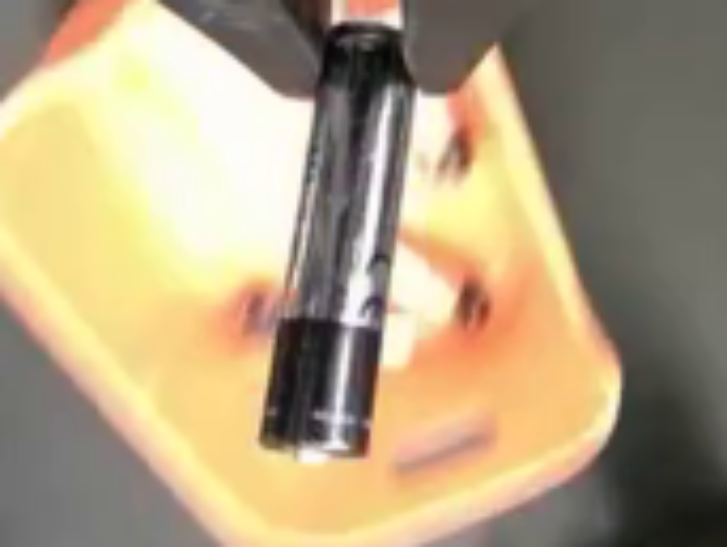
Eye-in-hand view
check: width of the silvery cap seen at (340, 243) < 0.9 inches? yes
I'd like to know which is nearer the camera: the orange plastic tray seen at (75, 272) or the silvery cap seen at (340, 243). the silvery cap
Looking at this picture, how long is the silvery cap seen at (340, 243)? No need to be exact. roughly 2 inches
